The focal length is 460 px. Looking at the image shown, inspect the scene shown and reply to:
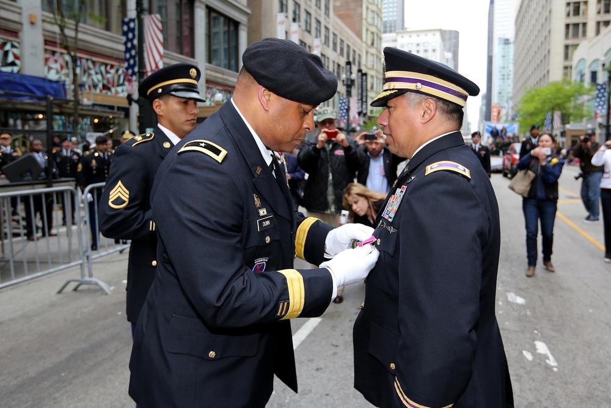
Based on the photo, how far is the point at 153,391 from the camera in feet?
5.99

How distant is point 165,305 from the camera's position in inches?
70.8

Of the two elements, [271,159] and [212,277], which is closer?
[212,277]

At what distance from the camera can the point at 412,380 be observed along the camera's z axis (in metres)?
1.65

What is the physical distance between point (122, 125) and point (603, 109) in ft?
113

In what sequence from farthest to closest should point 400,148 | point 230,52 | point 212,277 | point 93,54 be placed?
point 230,52 > point 93,54 > point 400,148 > point 212,277

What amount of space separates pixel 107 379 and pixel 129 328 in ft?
3.81

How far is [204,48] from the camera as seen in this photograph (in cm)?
2559

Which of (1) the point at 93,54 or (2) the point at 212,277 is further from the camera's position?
(1) the point at 93,54

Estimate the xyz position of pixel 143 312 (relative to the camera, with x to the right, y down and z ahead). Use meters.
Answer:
(-0.71, 0.47, 2.03)

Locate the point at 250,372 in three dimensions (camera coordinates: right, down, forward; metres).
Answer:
(-0.22, 0.66, 1.83)

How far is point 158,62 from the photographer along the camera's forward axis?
9.76 meters

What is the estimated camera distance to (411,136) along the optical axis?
2020 mm

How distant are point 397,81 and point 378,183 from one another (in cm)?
479

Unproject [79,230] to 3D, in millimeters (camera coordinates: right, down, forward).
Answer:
(-3143, 373, 6441)

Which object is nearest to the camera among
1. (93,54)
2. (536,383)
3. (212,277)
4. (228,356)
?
(212,277)

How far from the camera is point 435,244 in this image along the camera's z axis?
162cm

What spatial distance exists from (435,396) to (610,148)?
9056 millimetres

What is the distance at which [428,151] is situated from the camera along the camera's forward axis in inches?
75.7

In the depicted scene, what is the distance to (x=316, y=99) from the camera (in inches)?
68.8

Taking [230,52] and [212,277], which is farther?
[230,52]

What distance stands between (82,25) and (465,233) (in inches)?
750

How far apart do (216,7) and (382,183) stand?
2385 centimetres
